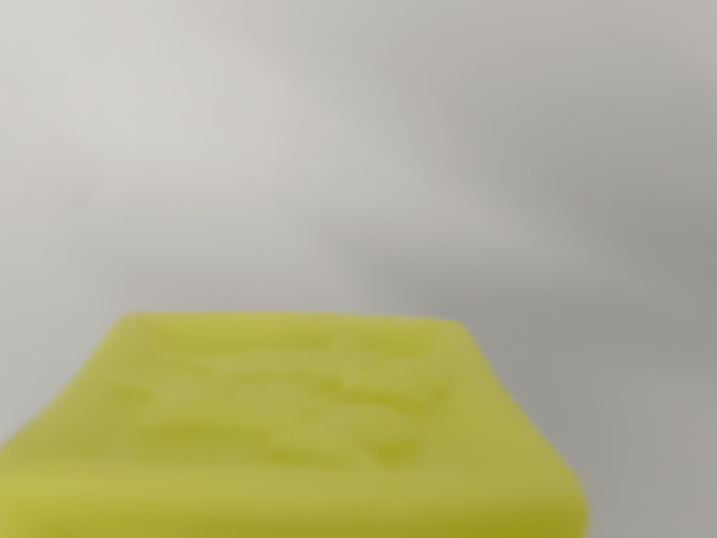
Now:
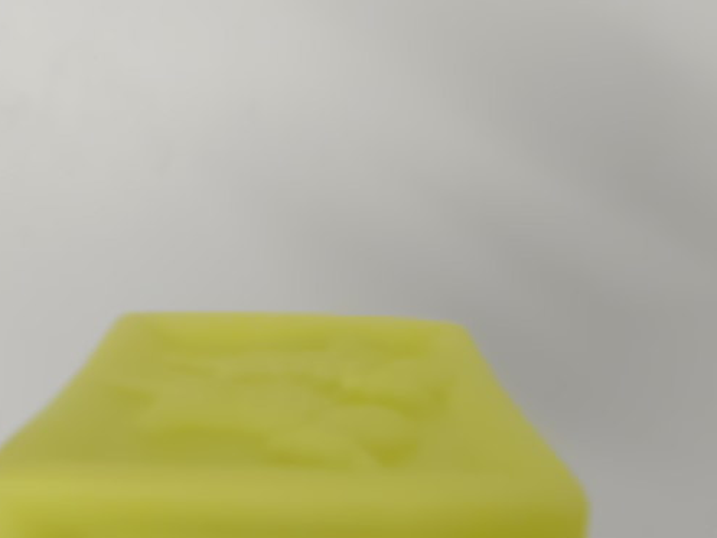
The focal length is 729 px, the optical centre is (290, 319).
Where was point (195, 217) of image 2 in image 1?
[134, 285]
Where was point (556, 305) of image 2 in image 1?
[716, 422]
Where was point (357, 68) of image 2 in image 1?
[400, 40]
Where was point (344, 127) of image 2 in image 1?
[377, 139]
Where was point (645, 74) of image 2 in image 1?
out of view
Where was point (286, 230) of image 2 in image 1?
[282, 305]
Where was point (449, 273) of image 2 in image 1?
[545, 372]
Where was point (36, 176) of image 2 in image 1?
out of view
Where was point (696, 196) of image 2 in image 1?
out of view
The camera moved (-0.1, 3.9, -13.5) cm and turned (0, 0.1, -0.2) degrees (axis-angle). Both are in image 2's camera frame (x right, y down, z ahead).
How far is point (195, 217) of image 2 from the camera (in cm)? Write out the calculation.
In image 1: (134, 285)
Lens distortion: small
Corrected for the turn = (134, 285) rotated by (0, -0.1, 0.2) degrees = (133, 284)
Parallax in y = 284 - 217 = 67 px
Pixels from centre = 284 - 319 = -35 px
Depth = (focal length · move down - pixels from centre · move ahead) / parallax = (729 · 3.9 - (-35) · (-13.5)) / 67 = (2843.1 - 472.5) / 67 = 2370.6 / 67 = 35.4 cm
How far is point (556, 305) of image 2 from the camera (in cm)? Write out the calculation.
In image 1: (716, 422)
Lens distortion: small
Corrected for the turn = (716, 422) rotated by (0, -0.1, 0.2) degrees = (714, 423)
Parallax in x = 714 - 556 = 158 px
Pixels from centre = 714 - 290 = 424 px
Depth = (focal length · move right - pixels from centre · move ahead) / parallax = (729 · (-0.1) - 424 · (-13.5)) / 158 = (-72.9 - (-5724)) / 158 = 5651.1 / 158 = 35.8 cm
